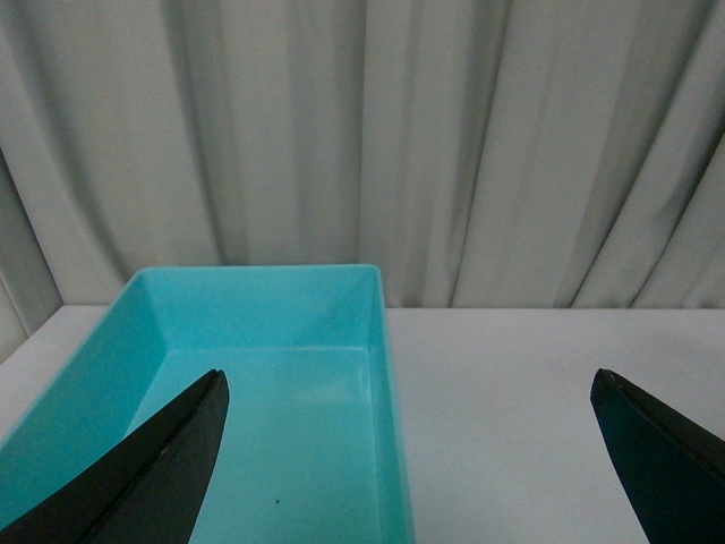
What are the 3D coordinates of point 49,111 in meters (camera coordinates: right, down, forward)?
(-0.303, -0.162, 0.434)

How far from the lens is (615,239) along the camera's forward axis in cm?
50.7

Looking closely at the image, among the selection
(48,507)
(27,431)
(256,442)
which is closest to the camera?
(48,507)

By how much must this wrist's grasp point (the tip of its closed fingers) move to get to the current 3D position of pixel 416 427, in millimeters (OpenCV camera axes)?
(41, 115, 310)

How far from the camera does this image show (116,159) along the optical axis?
0.467 meters

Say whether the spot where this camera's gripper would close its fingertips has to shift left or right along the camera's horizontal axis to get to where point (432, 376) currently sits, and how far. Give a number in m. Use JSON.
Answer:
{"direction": "right", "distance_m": 0.063}

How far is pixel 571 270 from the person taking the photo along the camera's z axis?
54.0 centimetres

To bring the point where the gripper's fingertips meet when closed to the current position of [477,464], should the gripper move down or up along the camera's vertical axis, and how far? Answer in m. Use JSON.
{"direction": "down", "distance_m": 0.135}

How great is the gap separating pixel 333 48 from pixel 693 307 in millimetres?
540

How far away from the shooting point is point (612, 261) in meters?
0.526

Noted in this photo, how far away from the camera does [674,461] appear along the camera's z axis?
7.7 cm

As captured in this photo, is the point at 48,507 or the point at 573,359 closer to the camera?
the point at 48,507

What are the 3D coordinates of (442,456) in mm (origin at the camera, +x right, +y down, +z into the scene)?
(69, 152, 386)

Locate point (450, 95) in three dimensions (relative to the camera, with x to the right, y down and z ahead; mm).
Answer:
(83, -172, 425)

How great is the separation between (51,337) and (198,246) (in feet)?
0.669

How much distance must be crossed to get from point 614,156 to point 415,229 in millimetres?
218

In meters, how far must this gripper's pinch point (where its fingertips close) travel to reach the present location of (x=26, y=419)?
0.303

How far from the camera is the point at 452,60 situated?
409mm

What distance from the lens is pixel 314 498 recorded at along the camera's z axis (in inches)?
13.66

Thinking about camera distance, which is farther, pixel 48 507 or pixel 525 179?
pixel 525 179

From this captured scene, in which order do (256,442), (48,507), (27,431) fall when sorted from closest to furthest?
(48,507) < (27,431) < (256,442)

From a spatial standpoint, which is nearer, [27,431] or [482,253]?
[27,431]

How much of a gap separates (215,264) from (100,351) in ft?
0.566

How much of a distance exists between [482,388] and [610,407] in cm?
37.8

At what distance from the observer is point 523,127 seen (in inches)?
16.91

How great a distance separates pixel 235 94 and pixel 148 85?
0.078 meters

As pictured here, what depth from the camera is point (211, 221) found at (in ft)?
1.624
